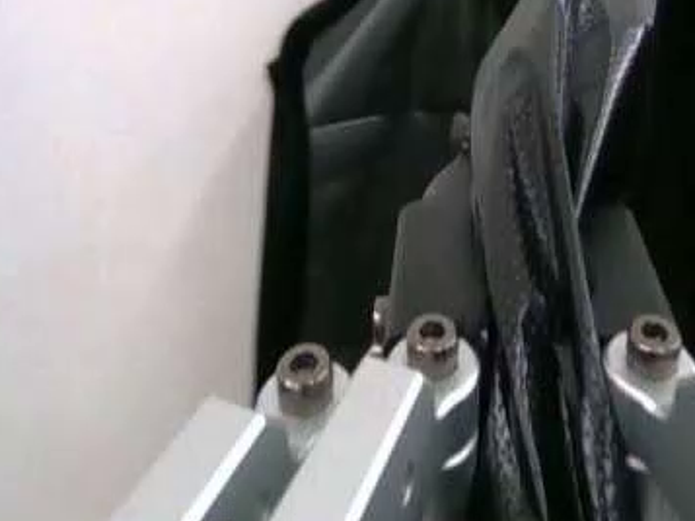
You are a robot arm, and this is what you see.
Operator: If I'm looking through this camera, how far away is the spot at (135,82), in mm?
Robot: 360 millimeters
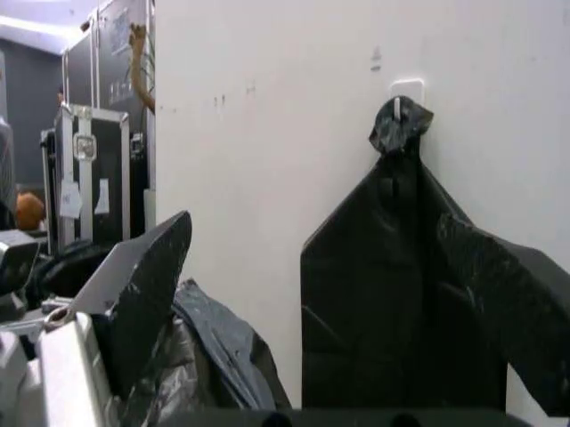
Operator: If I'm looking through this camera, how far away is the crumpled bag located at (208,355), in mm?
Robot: 198 millimeters
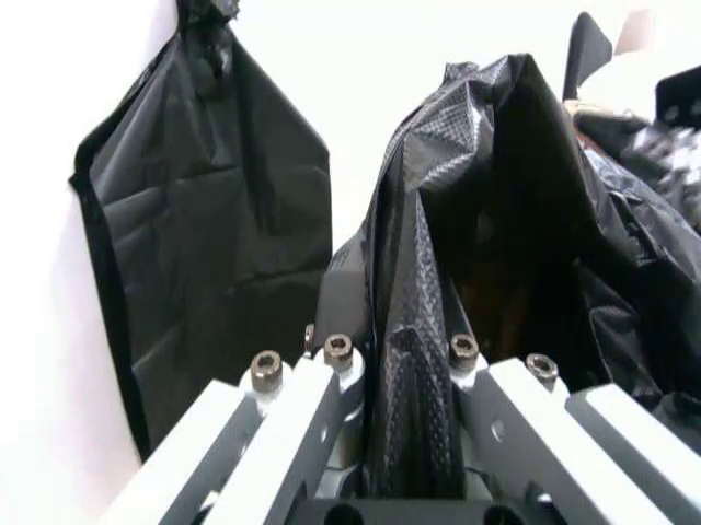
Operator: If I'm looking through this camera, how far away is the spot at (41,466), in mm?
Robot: 351 millimeters
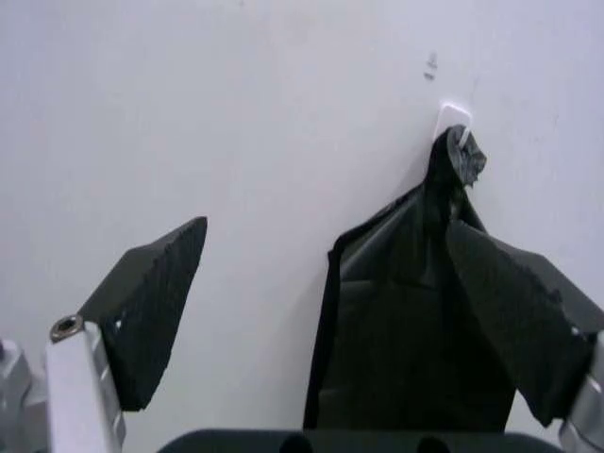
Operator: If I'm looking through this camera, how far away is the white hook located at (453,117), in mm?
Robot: 450 millimeters
